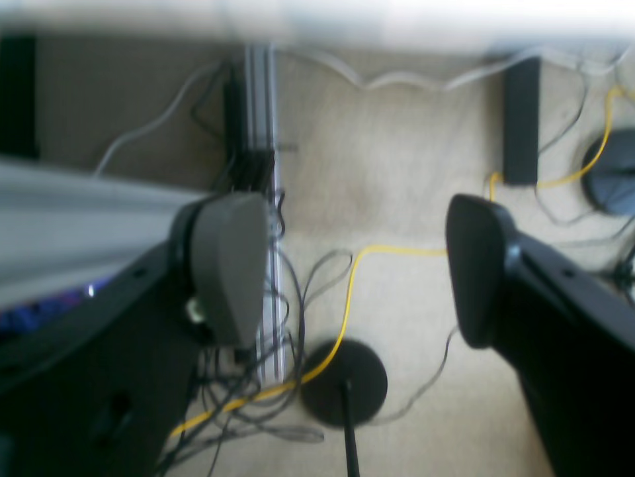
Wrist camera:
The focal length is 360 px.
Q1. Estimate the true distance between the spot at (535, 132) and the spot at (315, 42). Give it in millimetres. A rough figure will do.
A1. about 580 millimeters

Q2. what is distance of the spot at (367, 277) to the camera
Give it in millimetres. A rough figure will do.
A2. about 893 millimeters

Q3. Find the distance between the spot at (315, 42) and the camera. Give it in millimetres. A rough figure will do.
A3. about 857 millimeters

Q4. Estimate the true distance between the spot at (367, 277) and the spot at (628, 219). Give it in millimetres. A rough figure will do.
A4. about 705 millimeters

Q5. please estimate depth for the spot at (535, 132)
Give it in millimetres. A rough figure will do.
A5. about 850 millimeters

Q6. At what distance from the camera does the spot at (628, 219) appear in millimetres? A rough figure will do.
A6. about 866 millimeters

